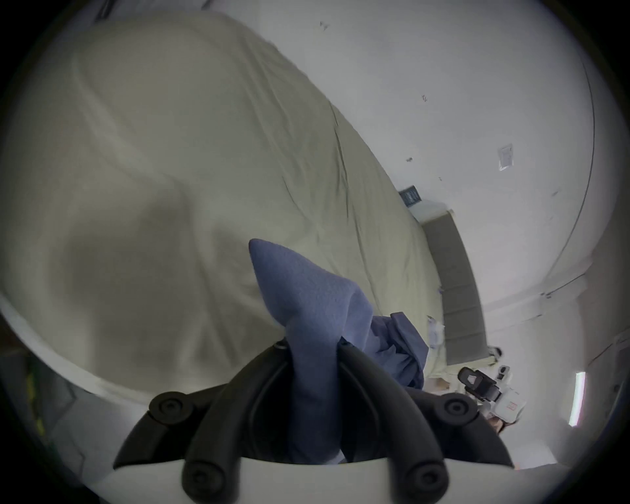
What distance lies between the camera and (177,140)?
0.157 meters

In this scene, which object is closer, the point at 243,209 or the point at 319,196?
the point at 243,209

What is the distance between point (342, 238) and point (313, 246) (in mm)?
93

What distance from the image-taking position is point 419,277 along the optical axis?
77.4 centimetres

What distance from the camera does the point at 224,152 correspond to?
0.684 ft

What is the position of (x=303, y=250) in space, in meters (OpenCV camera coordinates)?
(-0.017, -0.004, 0.270)

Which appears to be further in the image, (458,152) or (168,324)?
(458,152)

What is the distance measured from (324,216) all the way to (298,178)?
8.4 cm

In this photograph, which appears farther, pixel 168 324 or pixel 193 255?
pixel 193 255

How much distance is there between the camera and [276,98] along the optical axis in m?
0.347

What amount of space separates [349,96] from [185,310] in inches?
45.76

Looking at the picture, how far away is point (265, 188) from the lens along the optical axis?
0.249 meters

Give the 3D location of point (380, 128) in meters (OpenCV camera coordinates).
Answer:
(0.390, -0.746, 0.916)

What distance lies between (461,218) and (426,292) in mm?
1094

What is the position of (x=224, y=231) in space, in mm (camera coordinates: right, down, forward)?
(-98, -23, 186)

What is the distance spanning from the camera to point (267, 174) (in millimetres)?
259

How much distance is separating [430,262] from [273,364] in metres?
1.309

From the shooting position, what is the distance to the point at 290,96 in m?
0.411

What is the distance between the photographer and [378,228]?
1.753 ft

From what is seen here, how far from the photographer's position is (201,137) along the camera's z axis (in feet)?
0.605

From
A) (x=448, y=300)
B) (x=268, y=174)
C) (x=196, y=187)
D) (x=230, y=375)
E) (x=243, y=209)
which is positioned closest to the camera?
(x=230, y=375)

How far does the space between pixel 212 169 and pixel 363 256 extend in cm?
33.6

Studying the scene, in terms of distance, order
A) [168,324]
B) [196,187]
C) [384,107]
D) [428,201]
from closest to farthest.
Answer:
[168,324] → [196,187] → [384,107] → [428,201]
